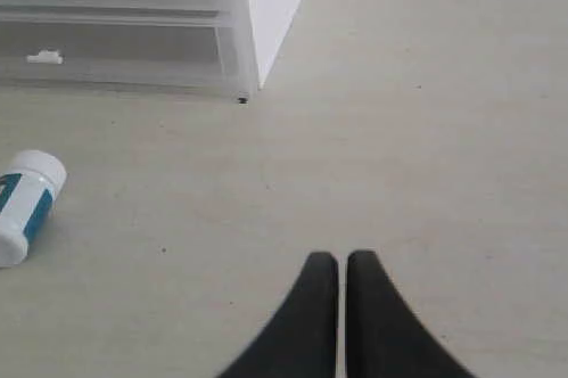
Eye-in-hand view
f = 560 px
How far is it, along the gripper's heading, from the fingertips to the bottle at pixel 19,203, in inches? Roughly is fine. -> 8
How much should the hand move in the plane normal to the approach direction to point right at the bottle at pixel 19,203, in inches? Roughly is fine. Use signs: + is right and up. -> (-8, -3)
